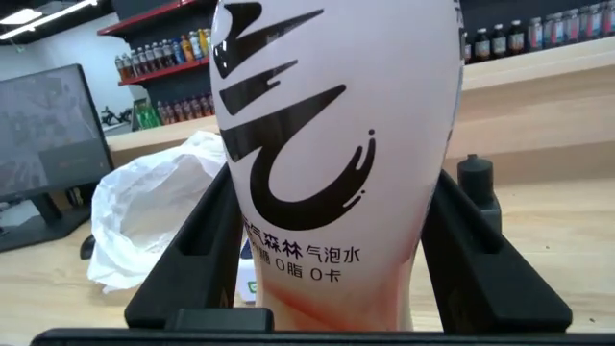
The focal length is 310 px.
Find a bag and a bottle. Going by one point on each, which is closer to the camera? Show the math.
Bag: at (148, 193), depth ≈ 69.2 cm
Bottle: at (515, 33), depth ≈ 160.0 cm
Compare the depths: 69.2 < 160.0
Answer: bag
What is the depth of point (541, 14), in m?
1.675
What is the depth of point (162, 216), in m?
0.701
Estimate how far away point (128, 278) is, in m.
0.489
